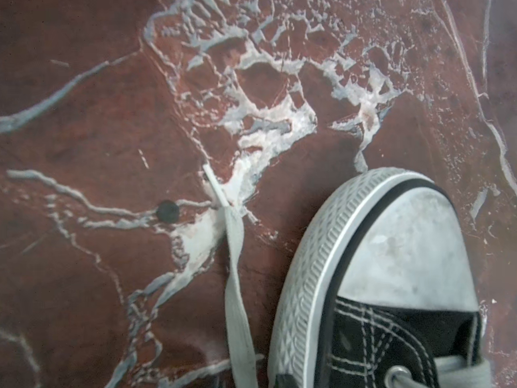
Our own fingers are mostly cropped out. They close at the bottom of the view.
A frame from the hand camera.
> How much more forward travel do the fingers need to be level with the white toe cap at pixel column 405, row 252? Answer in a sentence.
Along the gripper's pointing direction, the white toe cap at pixel column 405, row 252 lies ahead of the fingertips by 27mm.
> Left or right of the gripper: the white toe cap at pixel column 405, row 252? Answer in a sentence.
Relative to my fingers, the white toe cap at pixel column 405, row 252 is on my right.
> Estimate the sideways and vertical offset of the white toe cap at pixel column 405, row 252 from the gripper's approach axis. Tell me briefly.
It's 61mm right and 35mm up.
